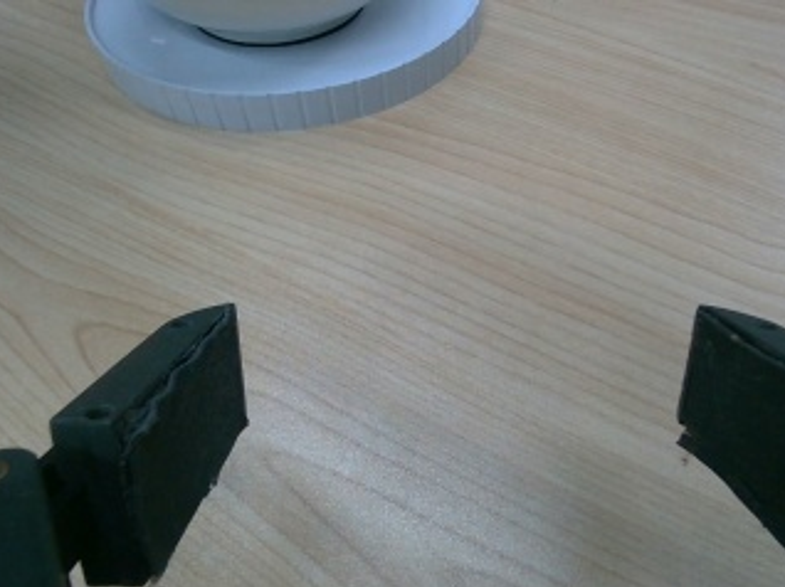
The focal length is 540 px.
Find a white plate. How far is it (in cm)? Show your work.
Position in the image: (297, 75)
Endpoints: (107, 65), (457, 65)
Size in the image = 457 - 107 = 350 px
Actual size ~ 13.3 cm
Distance = focal length * actual size / size in the image = 540 * 13.3 / 350 = 20.5 cm
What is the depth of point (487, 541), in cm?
11.5
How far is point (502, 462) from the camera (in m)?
0.12
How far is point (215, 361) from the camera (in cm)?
8.1
